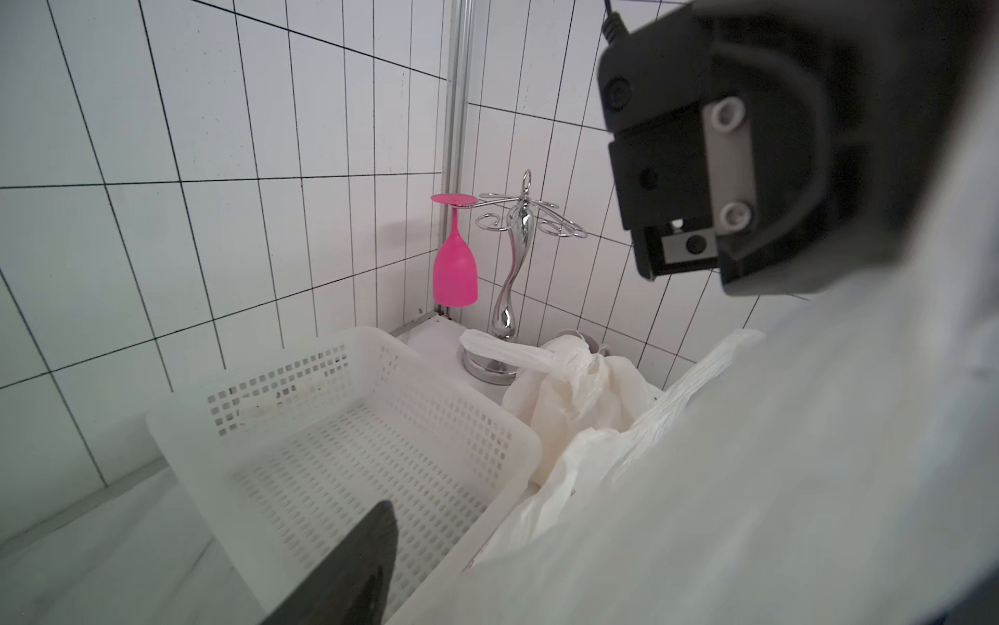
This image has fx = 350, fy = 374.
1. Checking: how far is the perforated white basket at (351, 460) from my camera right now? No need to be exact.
roughly 18in
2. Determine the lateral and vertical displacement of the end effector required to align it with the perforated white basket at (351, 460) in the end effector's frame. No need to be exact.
left: 8in; down: 11in
